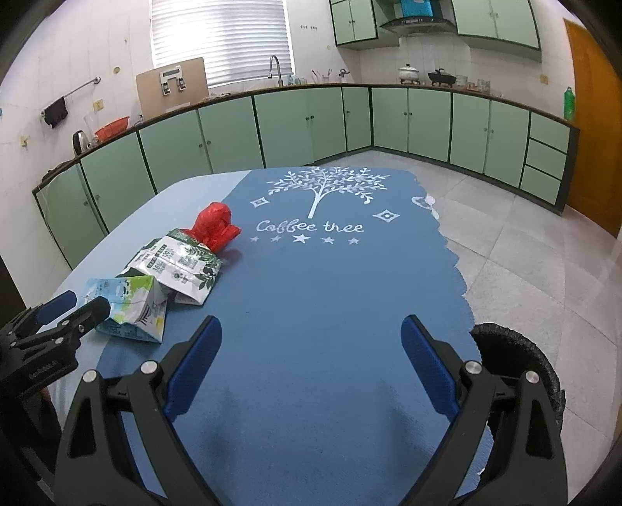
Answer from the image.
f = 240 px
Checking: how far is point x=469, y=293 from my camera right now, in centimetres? 76.6
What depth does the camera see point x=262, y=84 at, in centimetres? 178.2
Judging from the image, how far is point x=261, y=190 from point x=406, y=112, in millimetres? 2187
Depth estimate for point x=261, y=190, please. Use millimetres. 394
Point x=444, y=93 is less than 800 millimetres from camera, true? no
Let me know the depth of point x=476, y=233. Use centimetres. 104.6
